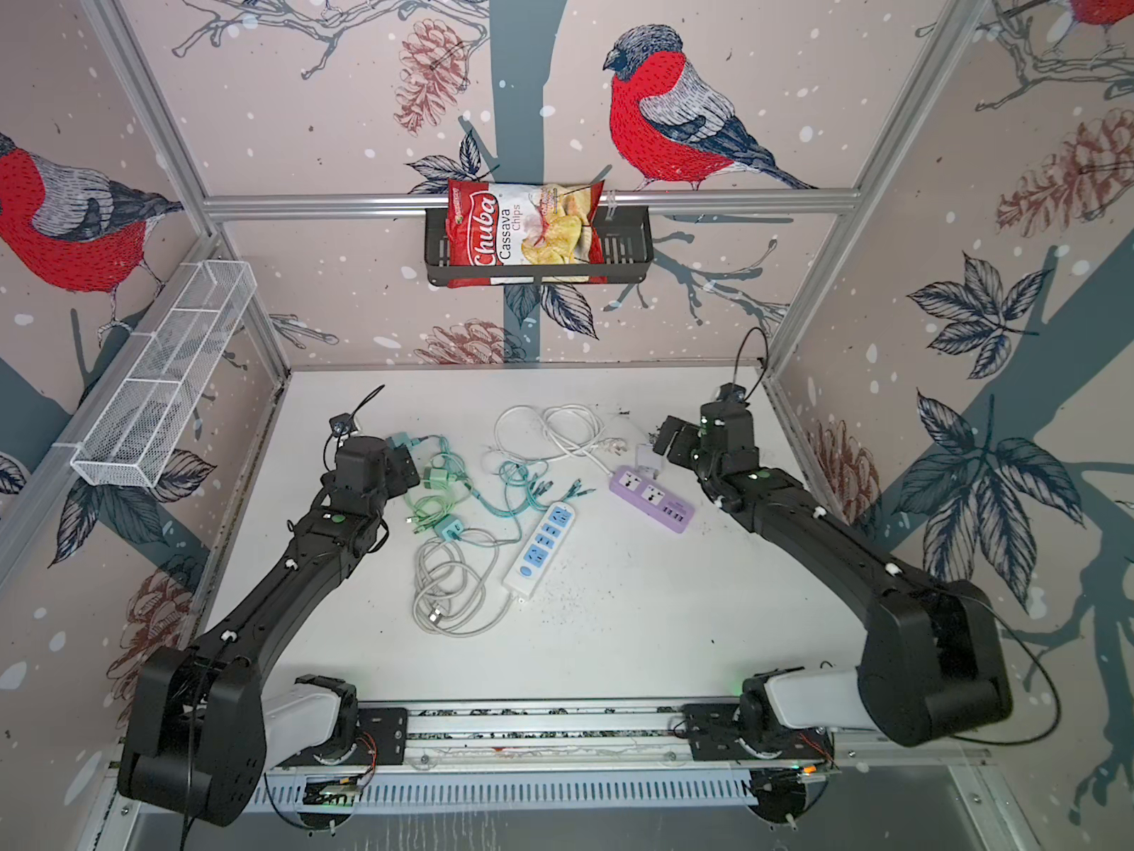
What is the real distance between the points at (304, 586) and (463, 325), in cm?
80.3
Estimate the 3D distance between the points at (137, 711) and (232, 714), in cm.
8.3
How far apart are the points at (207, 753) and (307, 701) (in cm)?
19.6
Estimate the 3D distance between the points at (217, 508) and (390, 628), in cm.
45.8
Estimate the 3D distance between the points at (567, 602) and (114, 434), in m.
0.727
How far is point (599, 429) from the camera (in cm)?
110.7
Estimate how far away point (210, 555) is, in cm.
98.3
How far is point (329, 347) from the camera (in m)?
1.250
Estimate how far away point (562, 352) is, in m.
1.285
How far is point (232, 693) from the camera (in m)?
0.404
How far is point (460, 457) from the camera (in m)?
1.052
